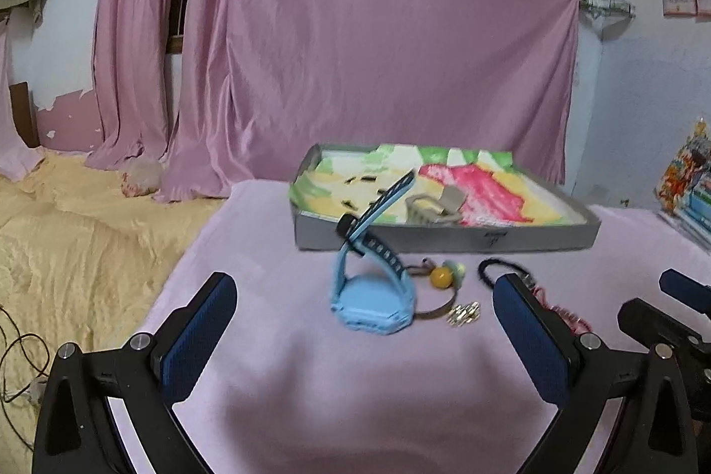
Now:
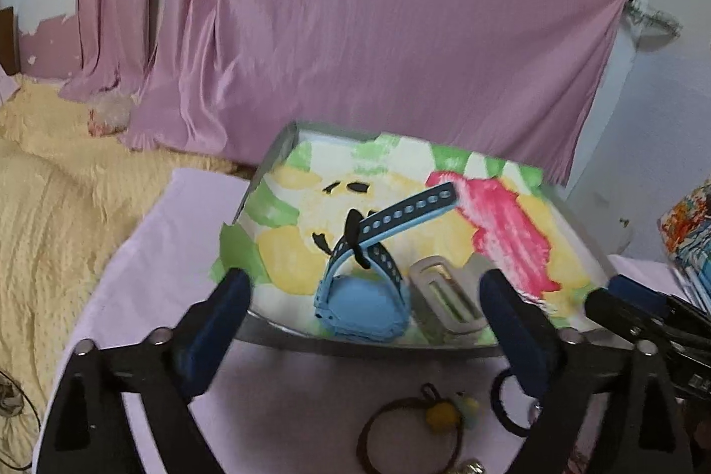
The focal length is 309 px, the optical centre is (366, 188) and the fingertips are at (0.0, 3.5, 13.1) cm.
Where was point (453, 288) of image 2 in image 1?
[436, 203]
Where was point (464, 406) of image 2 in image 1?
[455, 270]
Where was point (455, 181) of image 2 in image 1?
[439, 170]
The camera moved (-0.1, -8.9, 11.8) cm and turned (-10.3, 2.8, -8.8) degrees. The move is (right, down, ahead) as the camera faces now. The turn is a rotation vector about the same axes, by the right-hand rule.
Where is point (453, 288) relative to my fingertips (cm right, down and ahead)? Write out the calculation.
In image 1: (436, 203)
Lens distortion: small
Corrected for the turn = (436, 203) rotated by (10.3, -2.8, 8.8) degrees = (422, 157)
Disparity in y = 157 - 288 = -131 px
Pixels from centre = 157 - 188 = -31 px
Depth = (focal length * move down - pixels from centre * move ahead) / disparity = (309 * (-8.9) - (-31) * 11.8) / (-131) = (-2750.1 - (-365.8)) / (-131) = -2384.3 / (-131) = 18.2 cm
Right of the camera: about 5.5 cm
Down from the camera: about 6.3 cm
From the fingertips = (right, down, depth) - fingertips = (5.5, 6.3, 18.2) - (0.0, 3.5, 13.1) = (5.5, 2.8, 5.1) cm
Would the fingertips close on that exact spot? no
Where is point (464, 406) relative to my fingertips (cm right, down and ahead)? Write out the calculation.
In image 1: (455, 270)
Lens distortion: too large to triangulate
Estimated depth: about 12.9 cm
Right of the camera: about 5.3 cm
Down from the camera: about 11.7 cm
From the fingertips = (right, down, depth) - fingertips = (5.3, 11.7, 12.9) - (0.0, 3.5, 13.1) = (5.3, 8.2, -0.2) cm
Would the fingertips close on that exact spot? no
